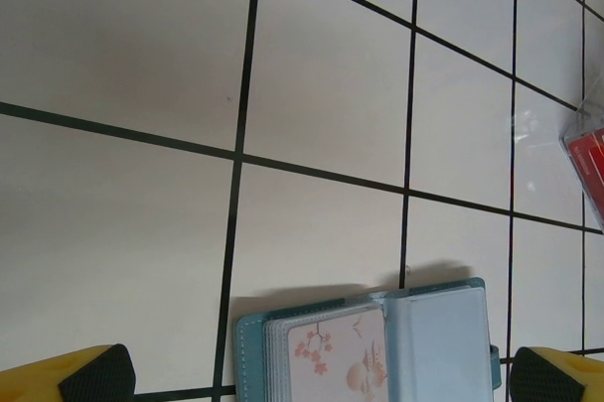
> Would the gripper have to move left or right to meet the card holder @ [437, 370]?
The card holder @ [437, 370]? right.
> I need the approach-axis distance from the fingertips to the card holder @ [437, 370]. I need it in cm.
8.5 centimetres from the fingertips.
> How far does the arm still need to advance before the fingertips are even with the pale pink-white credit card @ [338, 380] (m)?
0.058 metres.
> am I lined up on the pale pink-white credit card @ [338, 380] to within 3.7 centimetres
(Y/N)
N
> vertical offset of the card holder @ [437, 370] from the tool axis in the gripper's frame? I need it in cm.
It's 9.3 centimetres down.
